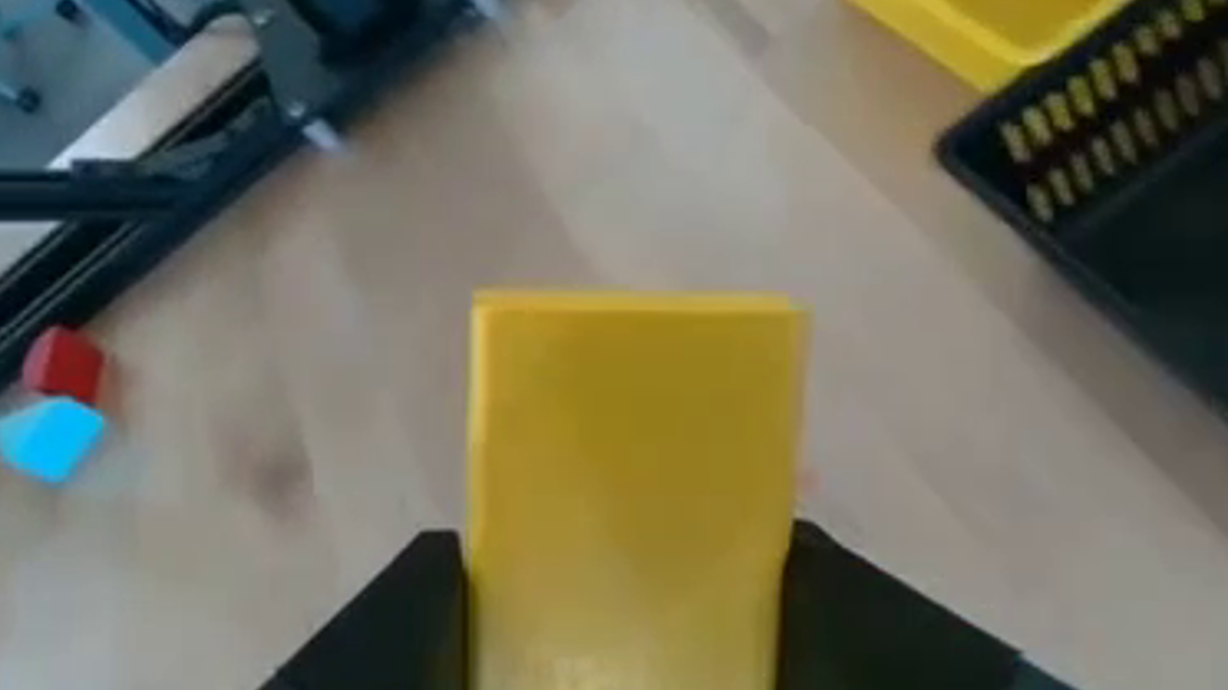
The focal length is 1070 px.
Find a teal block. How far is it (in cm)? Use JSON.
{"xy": [44, 437], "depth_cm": 51.7}
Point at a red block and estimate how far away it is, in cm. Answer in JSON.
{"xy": [67, 364], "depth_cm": 53.7}
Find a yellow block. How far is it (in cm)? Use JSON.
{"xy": [638, 387], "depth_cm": 9.0}
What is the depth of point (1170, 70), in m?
0.288
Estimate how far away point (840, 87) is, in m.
0.386
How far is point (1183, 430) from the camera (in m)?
0.269
